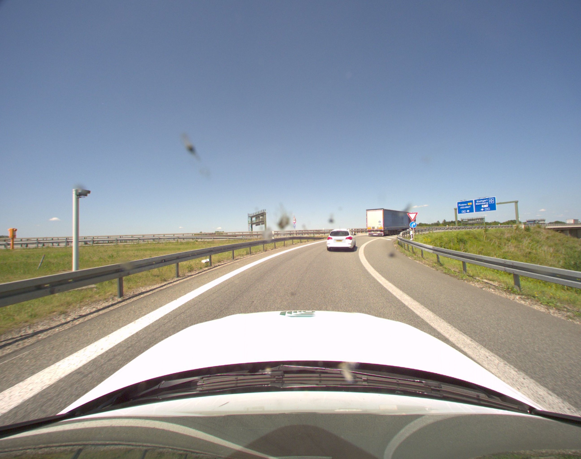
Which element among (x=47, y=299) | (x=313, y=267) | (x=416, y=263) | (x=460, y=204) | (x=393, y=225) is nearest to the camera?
(x=47, y=299)

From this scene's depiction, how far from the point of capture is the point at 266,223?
258ft

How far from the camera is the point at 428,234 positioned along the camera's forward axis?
33.3 m

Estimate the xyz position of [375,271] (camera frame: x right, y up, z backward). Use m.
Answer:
(2.80, -1.47, -7.48)

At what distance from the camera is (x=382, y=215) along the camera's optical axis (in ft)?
101

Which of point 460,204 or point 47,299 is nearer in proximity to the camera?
point 47,299

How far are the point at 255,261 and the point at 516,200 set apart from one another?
265ft

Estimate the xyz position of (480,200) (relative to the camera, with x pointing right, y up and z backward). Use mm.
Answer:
(57032, 8315, -66572)

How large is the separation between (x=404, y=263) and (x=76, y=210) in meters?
11.1

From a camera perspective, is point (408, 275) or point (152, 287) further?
point (408, 275)

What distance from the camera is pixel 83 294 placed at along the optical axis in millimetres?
4985

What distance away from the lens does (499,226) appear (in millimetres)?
57167

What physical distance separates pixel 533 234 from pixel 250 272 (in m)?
68.9

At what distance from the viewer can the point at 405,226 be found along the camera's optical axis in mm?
39197

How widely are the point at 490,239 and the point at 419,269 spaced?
44120mm

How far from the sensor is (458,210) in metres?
71.4

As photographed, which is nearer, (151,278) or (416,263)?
(151,278)

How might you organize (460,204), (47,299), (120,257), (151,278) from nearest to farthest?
1. (47,299)
2. (151,278)
3. (120,257)
4. (460,204)

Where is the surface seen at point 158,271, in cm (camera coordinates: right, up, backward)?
(-505, -157, -804)

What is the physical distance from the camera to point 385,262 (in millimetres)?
9163

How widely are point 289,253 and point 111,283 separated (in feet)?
26.4

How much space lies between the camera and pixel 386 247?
16.5 metres

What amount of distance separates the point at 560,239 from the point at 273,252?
73.7 meters
